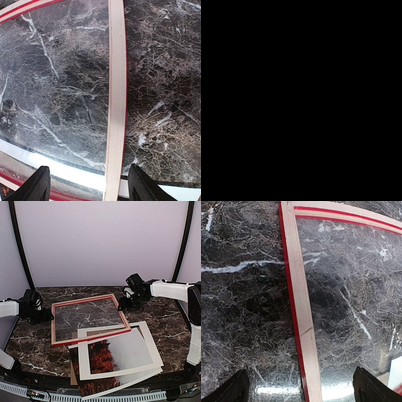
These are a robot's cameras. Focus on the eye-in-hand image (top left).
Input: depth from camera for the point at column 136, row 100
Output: Roughly 16.2 centimeters from the viewpoint.
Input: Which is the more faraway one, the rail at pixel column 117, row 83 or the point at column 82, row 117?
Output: I think the point at column 82, row 117.
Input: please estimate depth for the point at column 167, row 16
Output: The point at column 167, row 16 sits about 15.0 centimeters away.
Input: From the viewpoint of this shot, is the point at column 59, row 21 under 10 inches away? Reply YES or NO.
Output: YES
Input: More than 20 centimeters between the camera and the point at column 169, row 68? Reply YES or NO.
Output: NO
